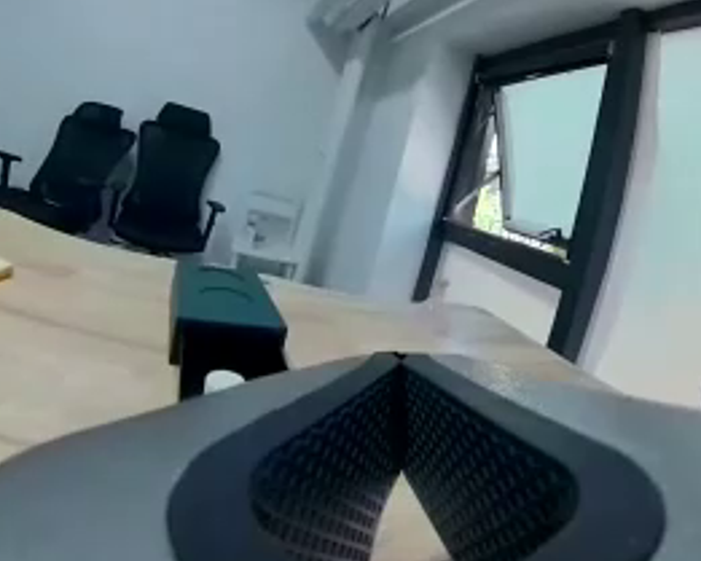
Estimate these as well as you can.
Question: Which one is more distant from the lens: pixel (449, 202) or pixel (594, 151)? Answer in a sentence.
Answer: Of pixel (449, 202) and pixel (594, 151), the one farther from the camera is pixel (449, 202).

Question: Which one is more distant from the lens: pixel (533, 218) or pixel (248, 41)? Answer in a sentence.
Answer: Of pixel (533, 218) and pixel (248, 41), the one farther from the camera is pixel (248, 41).

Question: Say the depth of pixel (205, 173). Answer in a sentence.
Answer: The depth of pixel (205, 173) is 8.3ft.

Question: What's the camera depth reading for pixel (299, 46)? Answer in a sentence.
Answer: Measured from the camera, pixel (299, 46) is 8.3ft away.

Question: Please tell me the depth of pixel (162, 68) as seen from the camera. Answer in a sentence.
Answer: The depth of pixel (162, 68) is 7.6ft.

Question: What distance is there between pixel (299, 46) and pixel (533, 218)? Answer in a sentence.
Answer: The segment joining pixel (299, 46) and pixel (533, 218) has a length of 6.5ft.

